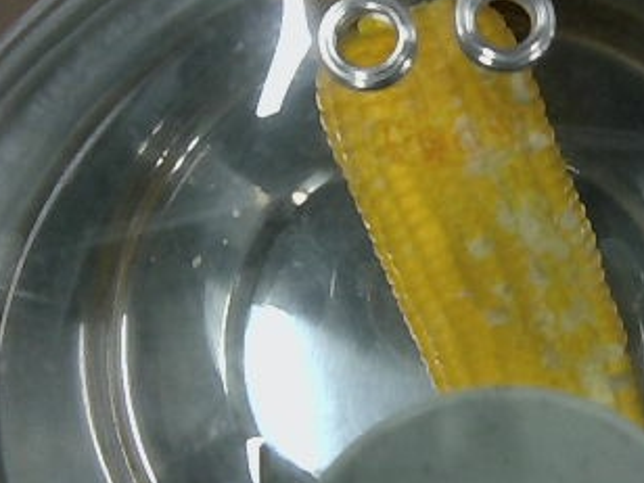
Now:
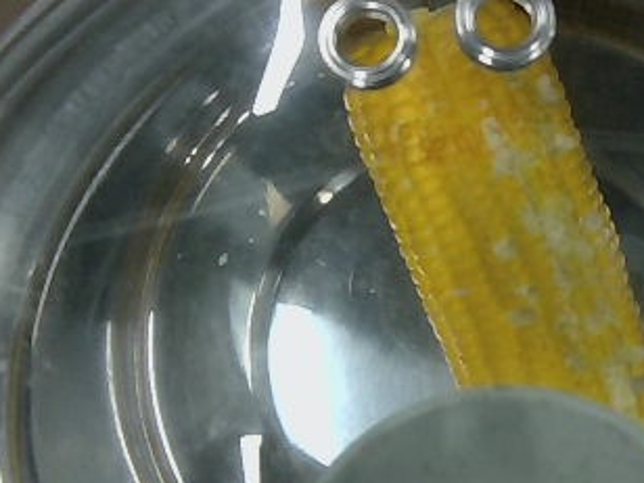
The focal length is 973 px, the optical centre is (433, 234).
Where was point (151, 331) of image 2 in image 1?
[124, 332]
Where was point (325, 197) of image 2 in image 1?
[299, 198]
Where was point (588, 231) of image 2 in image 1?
[563, 229]
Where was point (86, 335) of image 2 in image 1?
[57, 336]
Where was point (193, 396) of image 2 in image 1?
[162, 402]
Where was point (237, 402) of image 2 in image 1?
[207, 408]
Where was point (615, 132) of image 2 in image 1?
[588, 134]
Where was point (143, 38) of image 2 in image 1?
[98, 39]
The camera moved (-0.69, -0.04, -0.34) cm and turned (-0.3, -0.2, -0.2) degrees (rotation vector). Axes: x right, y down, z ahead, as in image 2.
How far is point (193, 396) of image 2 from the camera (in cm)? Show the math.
Match in image 1: (162, 402)
Lens distortion: small
Corrected for the turn = (162, 402) rotated by (0.3, 0.2, 0.2) degrees = (165, 396)
Parallax in x = 165 − 193 = -28 px
Pixels from centre = 165 − 433 = -268 px
Depth = (focal length × move right − pixels from centre × move ahead) ÷ parallax = (973 × (-0.69) − (-268) × (-0.34)) ÷ (-28) = (-671.37 − 91.12) ÷ (-28) = -762.49 ÷ (-28) = 27.2 cm
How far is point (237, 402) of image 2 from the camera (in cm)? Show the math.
Match in image 1: (207, 408)
Lens distortion: small
Corrected for the turn = (207, 408) rotated by (0.3, 0.2, 0.2) degrees = (210, 402)
Parallax in x = 210 − 237 = -27 px
Pixels from centre = 210 − 433 = -223 px
Depth = (focal length × move right − pixels from centre × move ahead) ÷ parallax = (973 × (-0.69) − (-223) × (-0.34)) ÷ (-27) = (-671.37 − 75.82) ÷ (-27) = -747.19 ÷ (-27) = 27.7 cm
